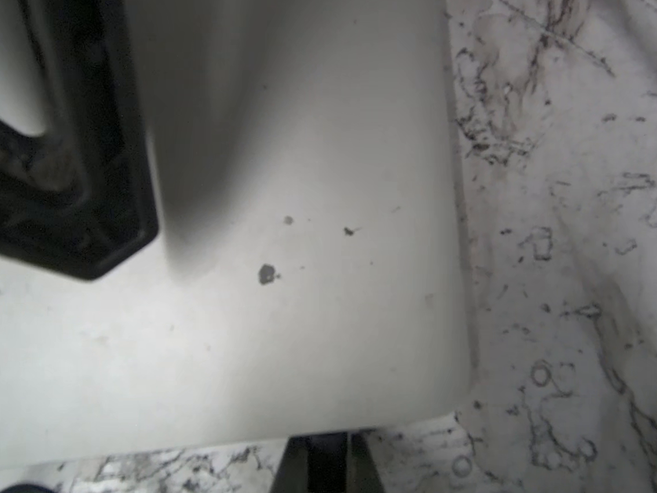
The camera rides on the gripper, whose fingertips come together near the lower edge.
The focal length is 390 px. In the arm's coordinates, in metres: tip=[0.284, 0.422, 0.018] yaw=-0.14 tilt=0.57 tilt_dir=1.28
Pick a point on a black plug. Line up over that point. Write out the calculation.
Black plug: at (326, 472)
Spot straight below the gripper: (331, 464)
Offset right in the image ≈ -0.001 m
Offset up in the image ≈ 0.001 m
Image right, in the arm's axes = (cos(yaw), sin(yaw)) = (cos(-0.14), sin(-0.14)) = (0.990, -0.140)
Image up, in the arm's axes = (-sin(yaw), cos(yaw)) = (0.140, 0.990)
Move = offset right × image right + offset up × image up = -0.001 × (0.990, -0.140) + 0.001 × (0.140, 0.990) = (-0.001, 0.001) m
Goal = tip + move = (0.284, 0.422) + (-0.001, 0.001) = (0.283, 0.423) m
Length of the move = √((-0.001)² + 0.001²) = 0.001 m
Lined up to begin with (within 0.02 m)? 0.001 < 0.02, so yes
